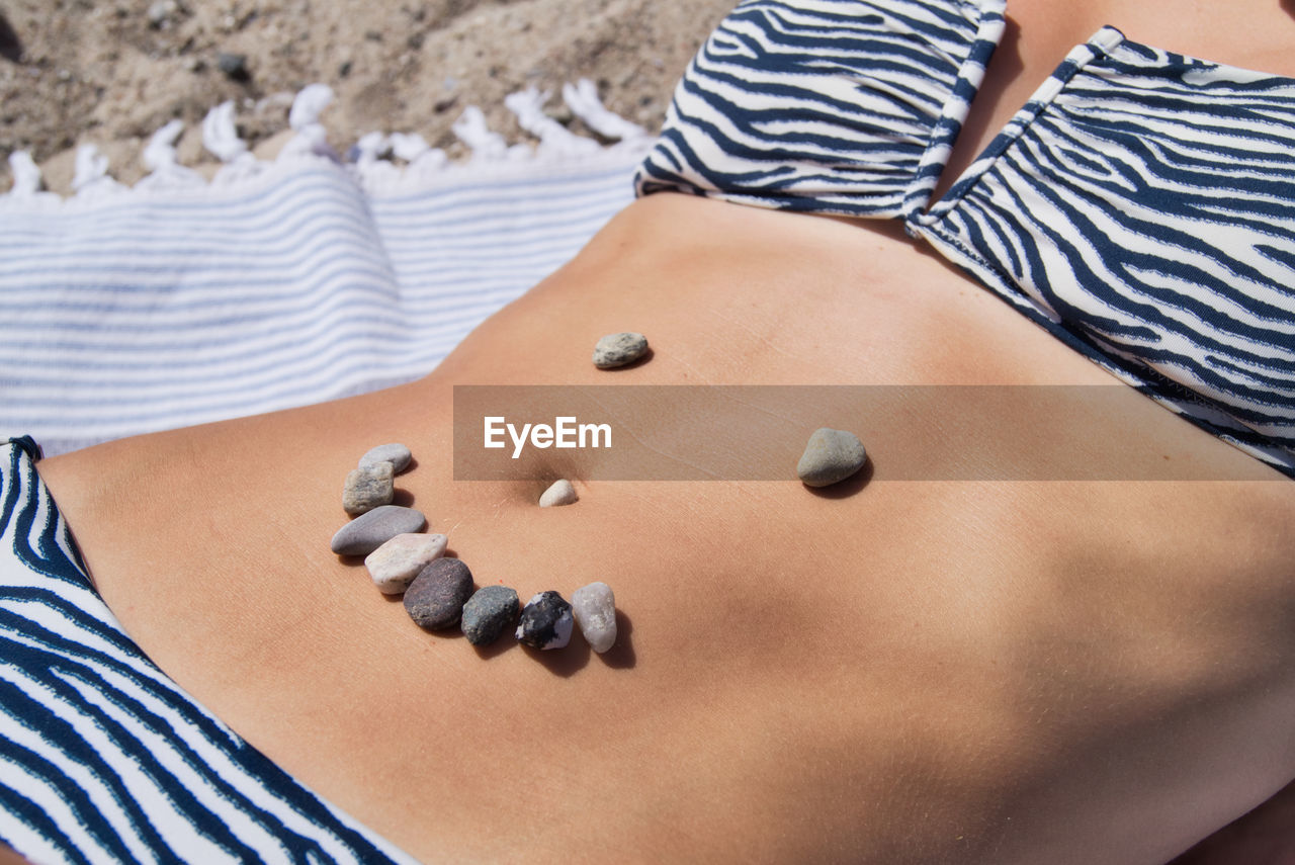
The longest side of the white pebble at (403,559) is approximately 1.0 inches.
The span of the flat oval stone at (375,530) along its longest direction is 1.3 inches.
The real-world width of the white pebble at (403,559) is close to 0.6 inches.
